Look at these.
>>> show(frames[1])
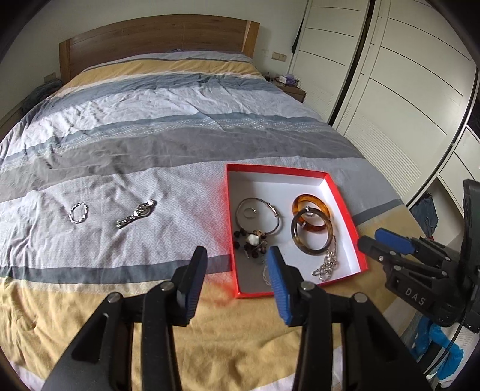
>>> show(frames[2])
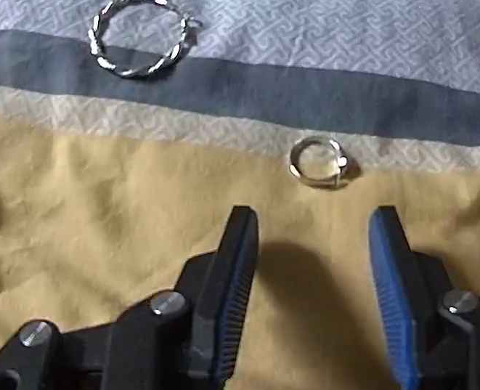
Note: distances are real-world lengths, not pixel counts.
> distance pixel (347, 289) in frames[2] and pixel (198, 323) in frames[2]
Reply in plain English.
It's about 6.3 cm.
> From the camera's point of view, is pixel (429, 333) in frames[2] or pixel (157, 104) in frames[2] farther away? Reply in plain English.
It's pixel (157, 104) in frames[2].
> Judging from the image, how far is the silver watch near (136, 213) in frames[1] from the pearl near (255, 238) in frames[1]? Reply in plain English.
I'd say 18.3 cm.
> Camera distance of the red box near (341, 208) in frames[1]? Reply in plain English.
29.5 cm.
